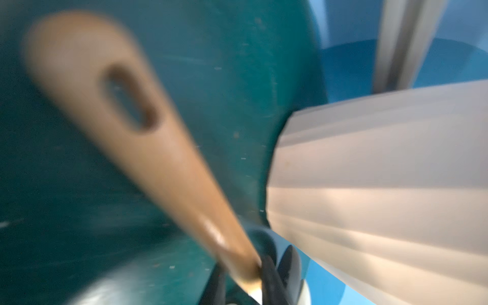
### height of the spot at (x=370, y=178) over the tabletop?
3.0 inches

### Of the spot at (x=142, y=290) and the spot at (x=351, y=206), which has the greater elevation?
The spot at (x=351, y=206)

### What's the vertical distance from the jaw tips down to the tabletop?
1.2 inches

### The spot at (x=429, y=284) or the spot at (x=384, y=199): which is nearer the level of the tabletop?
The spot at (x=384, y=199)

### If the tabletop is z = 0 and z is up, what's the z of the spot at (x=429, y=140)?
3.8 inches

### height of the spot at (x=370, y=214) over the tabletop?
3.2 inches

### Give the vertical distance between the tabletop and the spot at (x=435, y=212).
4.1 inches

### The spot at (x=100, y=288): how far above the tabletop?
0.0 inches

